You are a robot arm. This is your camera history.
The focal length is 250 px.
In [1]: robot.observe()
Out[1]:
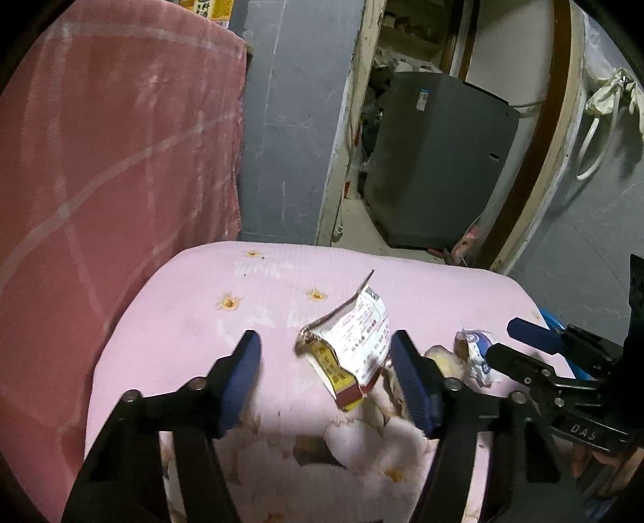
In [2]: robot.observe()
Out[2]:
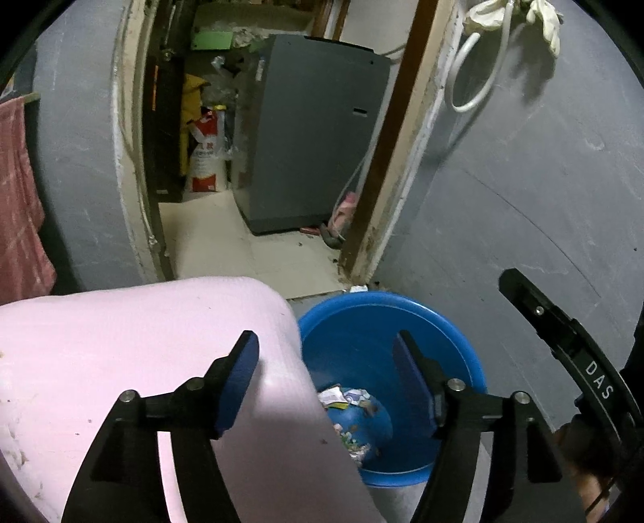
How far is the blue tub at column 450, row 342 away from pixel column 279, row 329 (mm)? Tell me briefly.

I'd say 268 millimeters.

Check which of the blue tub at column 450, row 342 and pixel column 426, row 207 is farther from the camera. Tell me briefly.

Pixel column 426, row 207, by depth.

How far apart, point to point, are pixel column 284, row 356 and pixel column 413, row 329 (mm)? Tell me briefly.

Just about 261 millimeters.

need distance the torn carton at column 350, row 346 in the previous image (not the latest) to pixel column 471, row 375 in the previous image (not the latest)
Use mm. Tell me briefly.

I'd say 108 millimeters.

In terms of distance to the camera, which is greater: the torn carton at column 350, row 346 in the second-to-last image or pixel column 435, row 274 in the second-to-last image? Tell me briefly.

Pixel column 435, row 274 in the second-to-last image, by depth.

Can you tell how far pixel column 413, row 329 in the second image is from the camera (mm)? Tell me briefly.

The depth is 362 millimeters.

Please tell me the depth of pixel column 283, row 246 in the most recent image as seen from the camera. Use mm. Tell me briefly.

It's about 1063 millimeters away.

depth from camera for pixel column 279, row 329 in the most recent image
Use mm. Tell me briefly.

Maybe 185 millimeters.

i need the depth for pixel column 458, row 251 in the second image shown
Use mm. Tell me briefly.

Pixel column 458, row 251 in the second image shown sits about 654 millimeters away.

